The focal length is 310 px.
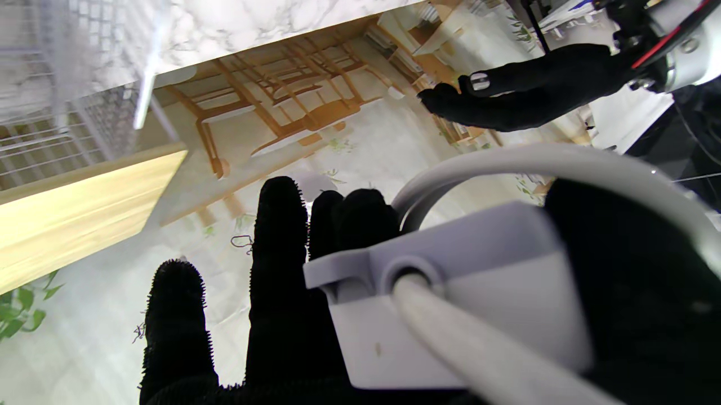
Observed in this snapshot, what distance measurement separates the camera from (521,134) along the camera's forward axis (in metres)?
1.084

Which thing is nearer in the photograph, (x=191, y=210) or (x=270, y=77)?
(x=191, y=210)

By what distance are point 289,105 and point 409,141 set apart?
1.116ft

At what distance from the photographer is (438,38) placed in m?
1.159

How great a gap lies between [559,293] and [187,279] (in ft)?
0.391

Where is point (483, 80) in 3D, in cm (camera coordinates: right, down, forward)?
(12.1, -11.6, 28.3)

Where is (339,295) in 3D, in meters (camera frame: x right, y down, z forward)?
(-0.003, 0.020, 0.069)

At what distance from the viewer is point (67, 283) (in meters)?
0.507

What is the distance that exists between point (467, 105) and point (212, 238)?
52.0 centimetres

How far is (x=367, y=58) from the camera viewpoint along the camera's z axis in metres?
0.960

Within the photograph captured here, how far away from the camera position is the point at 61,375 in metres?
0.471

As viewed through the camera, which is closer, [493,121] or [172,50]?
[493,121]

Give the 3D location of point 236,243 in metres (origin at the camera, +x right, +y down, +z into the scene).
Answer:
(-0.233, 0.075, 0.617)

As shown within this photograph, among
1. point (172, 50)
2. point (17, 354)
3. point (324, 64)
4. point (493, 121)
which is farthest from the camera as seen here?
point (324, 64)

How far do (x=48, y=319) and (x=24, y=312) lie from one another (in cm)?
3.6

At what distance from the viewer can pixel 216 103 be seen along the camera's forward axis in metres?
0.716

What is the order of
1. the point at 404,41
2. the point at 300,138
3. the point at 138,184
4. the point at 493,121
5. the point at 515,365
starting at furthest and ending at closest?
1. the point at 404,41
2. the point at 300,138
3. the point at 493,121
4. the point at 138,184
5. the point at 515,365

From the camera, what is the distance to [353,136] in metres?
0.803

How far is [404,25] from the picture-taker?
1.124m

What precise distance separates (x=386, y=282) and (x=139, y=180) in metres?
0.231

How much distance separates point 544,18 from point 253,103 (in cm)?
224.6

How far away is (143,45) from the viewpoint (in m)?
0.360

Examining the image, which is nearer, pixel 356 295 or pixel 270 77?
pixel 356 295
